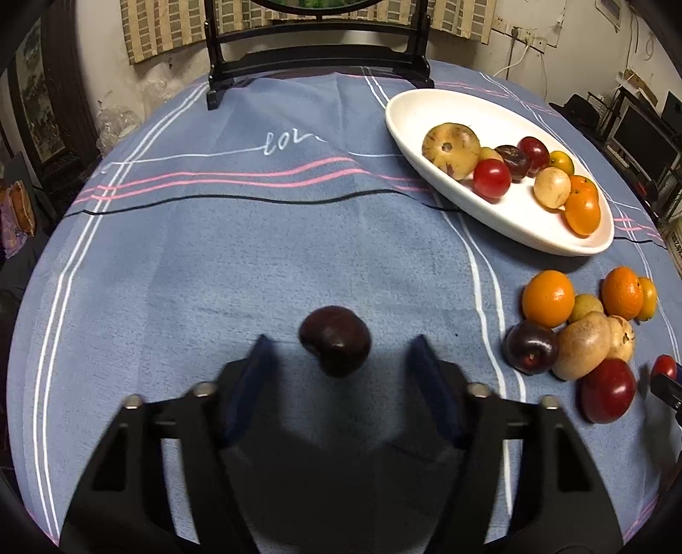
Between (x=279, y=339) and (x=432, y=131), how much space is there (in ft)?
0.569

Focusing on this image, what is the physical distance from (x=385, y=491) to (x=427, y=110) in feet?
1.052

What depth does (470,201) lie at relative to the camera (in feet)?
0.451

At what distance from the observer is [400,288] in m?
0.139

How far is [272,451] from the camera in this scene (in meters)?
0.091

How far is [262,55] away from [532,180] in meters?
0.423

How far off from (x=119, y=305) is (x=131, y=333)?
2.5 centimetres

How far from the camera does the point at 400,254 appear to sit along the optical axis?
0.151 m

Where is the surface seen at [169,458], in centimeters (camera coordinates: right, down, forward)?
(-8.3, 9.1, 8.1)

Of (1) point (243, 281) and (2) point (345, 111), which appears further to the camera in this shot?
(2) point (345, 111)

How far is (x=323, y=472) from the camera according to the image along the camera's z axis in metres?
0.086

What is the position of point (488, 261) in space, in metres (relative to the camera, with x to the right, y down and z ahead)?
(0.094, -0.005, 0.148)

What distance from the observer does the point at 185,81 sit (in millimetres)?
751

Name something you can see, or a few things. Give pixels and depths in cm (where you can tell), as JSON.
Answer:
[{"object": "dark plum-like fruit", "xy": [335, 347], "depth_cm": 10.1}, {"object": "held tomato", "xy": [664, 367]}]

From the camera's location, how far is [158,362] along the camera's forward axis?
0.108 meters

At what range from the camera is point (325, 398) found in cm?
10.6

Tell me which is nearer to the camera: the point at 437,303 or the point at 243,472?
the point at 243,472

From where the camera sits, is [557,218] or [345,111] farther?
[345,111]
